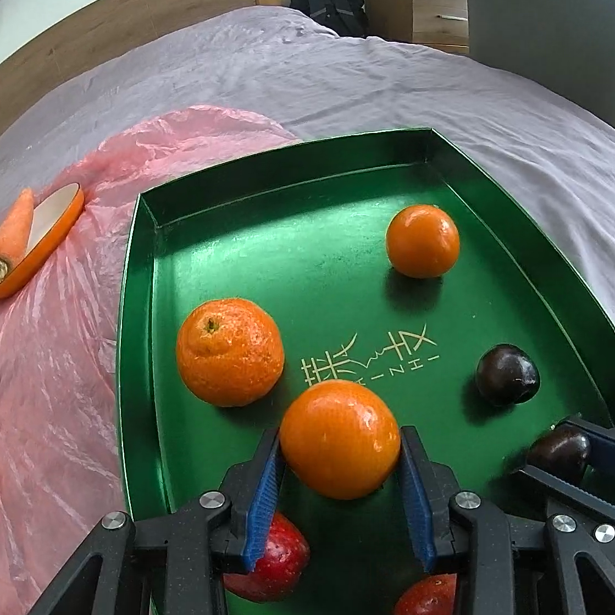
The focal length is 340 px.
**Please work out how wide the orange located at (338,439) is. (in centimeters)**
4.0 cm.

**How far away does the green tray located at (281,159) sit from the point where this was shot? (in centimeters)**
20.2 cm.

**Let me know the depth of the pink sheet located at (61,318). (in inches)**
6.9 in.

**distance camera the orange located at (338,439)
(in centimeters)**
9.9 cm.

